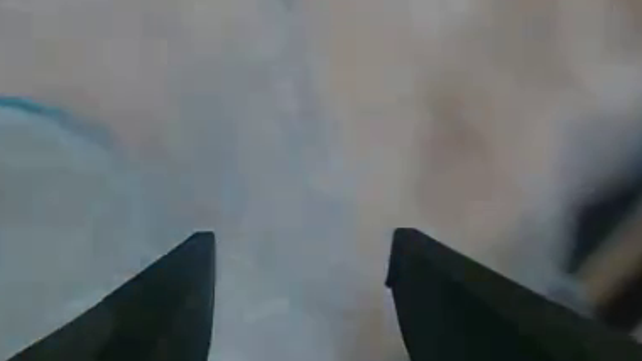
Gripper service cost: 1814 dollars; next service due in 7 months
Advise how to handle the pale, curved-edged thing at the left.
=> Get a clearer view first, then approach its edge slowly and grip it gently, since its material can't be made out.
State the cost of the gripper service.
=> 1814 dollars
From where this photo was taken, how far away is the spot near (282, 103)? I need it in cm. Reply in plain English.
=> It's roughly 22 centimetres from the lens.
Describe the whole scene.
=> The view is very blurry, with two gripper fingers reaching in from the bottom over a mottled beige and grey background. A pale shape with a curved blue-green edge is partly in view at the left, and something dark and indistinct sits at the right edge.
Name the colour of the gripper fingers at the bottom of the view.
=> Black or very dark grey
